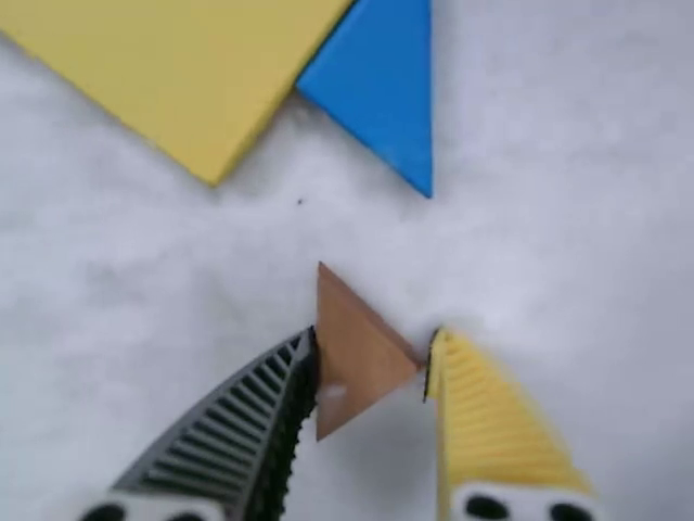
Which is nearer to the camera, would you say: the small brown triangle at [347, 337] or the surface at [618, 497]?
small brown triangle at [347, 337]
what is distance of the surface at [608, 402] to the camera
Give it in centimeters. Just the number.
12.7
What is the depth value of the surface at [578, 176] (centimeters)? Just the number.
10.4
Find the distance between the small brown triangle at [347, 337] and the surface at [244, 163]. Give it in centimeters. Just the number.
4.5
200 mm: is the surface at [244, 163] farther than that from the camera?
No
